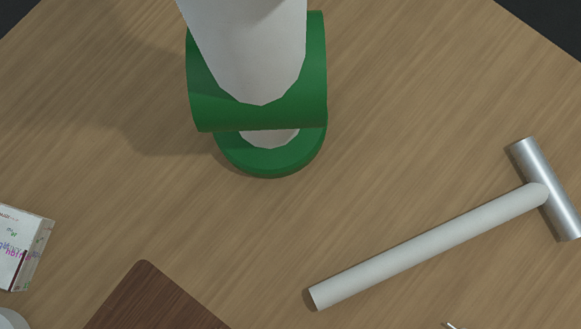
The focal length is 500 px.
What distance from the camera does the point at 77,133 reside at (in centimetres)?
55.2

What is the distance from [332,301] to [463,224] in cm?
15.2

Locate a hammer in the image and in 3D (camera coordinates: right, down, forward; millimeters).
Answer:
(465,228), at (175, 64, 497)

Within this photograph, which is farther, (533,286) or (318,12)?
(533,286)

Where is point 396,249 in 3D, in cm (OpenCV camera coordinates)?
(10.7, 8.6, 49.9)

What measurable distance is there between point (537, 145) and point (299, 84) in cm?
29.5

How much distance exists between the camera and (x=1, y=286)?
0.490 metres

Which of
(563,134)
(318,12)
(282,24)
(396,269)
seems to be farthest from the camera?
(563,134)

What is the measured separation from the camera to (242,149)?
1.668 feet

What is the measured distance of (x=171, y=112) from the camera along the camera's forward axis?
555 mm

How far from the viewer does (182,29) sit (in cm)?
57.5

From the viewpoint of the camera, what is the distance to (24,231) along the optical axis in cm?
50.1

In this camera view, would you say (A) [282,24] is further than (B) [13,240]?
No

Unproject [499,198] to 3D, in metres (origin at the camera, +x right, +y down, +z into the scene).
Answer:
(0.215, 0.035, 0.510)

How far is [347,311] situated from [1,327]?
339 millimetres

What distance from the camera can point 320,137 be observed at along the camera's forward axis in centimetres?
51.0

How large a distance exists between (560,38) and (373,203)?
1.285 metres

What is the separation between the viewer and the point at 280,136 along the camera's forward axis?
0.473 meters
